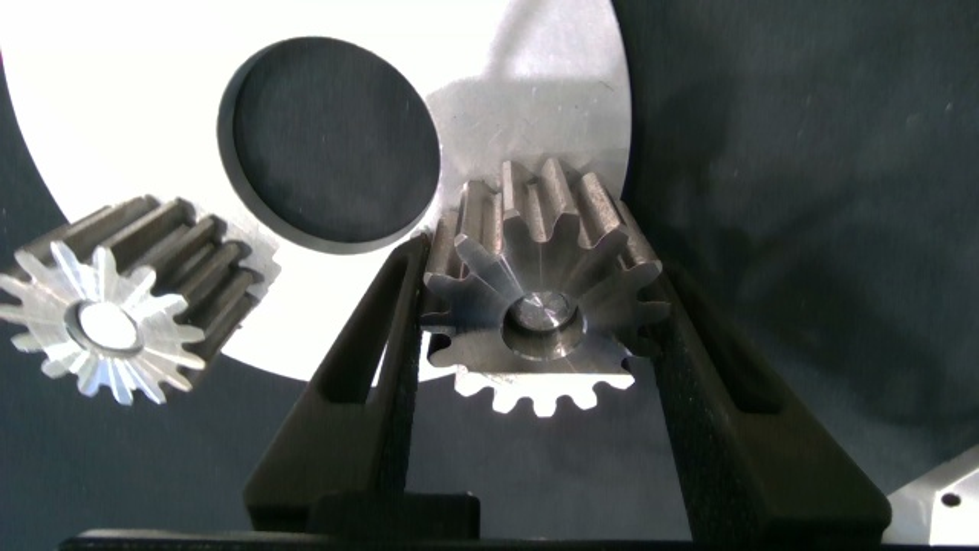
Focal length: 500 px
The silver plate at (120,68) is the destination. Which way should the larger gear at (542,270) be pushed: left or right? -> left
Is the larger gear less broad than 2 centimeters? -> nope
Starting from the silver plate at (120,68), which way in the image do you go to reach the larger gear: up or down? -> down
